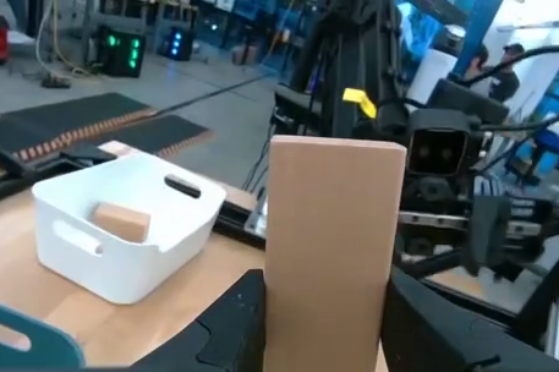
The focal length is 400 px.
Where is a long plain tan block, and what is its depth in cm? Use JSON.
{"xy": [335, 176], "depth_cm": 8.4}
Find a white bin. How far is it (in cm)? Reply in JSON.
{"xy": [115, 267], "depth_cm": 37.0}
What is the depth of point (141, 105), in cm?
342.4
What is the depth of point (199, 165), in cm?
273.8
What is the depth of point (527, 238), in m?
0.319
